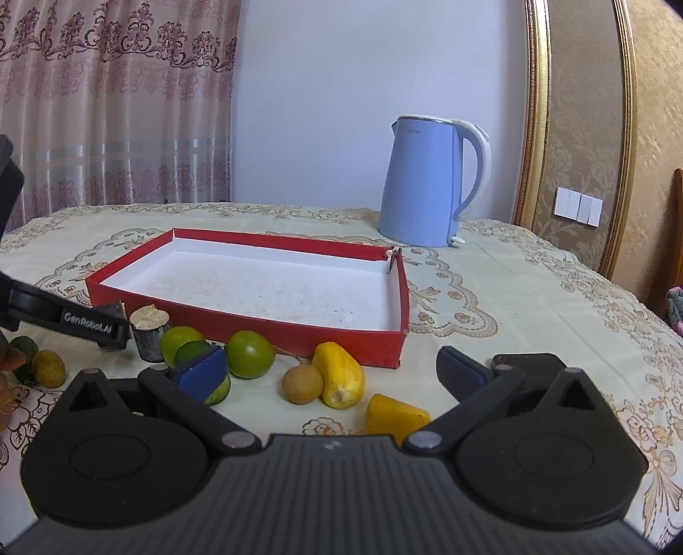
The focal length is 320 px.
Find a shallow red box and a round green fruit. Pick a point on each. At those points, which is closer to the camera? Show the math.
Shallow red box: at (304, 293), depth ≈ 34.0 cm
Round green fruit: at (250, 353), depth ≈ 20.8 cm
Depths: 20.8 < 34.0
Closer to the camera: round green fruit
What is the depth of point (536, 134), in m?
0.74
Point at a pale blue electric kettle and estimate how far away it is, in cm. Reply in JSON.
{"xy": [423, 207], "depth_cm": 52.1}
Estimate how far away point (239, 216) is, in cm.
62.3
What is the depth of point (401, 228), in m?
0.55
